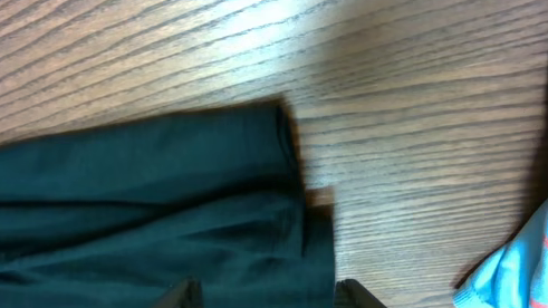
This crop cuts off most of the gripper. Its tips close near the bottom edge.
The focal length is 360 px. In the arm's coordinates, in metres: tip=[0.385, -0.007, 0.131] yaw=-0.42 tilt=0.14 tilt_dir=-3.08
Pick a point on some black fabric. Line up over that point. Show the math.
Black fabric: pixel (67, 221)
Going straight down, the gripper lands at: (297, 114)
Error right in the image ≈ -0.172 m
Error up in the image ≈ -0.094 m
Image right, in the arm's axes = (cos(yaw), sin(yaw)) = (cos(-0.42), sin(-0.42)) = (0.913, -0.408)
Image up, in the arm's axes = (-sin(yaw), cos(yaw)) = (0.408, 0.913)
Move = error right · image right + error up · image up = -0.172 · (0.913, -0.408) + (-0.094) · (0.408, 0.913) = (-0.195, -0.016) m
New position = tip + move = (0.385, -0.007) + (-0.195, -0.016) = (0.190, -0.023) m
Length of the move = √((-0.195)² + (-0.016)²) = 0.196 m
Lined up before the move (within 0.02 m)? 0.196 ≥ 0.02, so no
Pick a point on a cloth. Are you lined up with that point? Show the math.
Cloth: pixel (513, 299)
Going straight down, the gripper lands at: (297, 114)
Error right in the image ≈ 0.146 m
Error up in the image ≈ -0.110 m
Image right, in the arm's axes = (cos(yaw), sin(yaw)) = (cos(-0.42), sin(-0.42)) = (0.913, -0.408)
Image up, in the arm's axes = (-sin(yaw), cos(yaw)) = (0.408, 0.913)
Move = error right · image right + error up · image up = 0.146 · (0.913, -0.408) + (-0.110) · (0.408, 0.913) = (0.088, -0.160) m
New position = tip + move = (0.385, -0.007) + (0.088, -0.160) = (0.473, -0.167) m
Length of the move = √(0.088² + (-0.160)²) = 0.183 m
Lined up (within 0.02 m)? 0.183 ≥ 0.02, so no
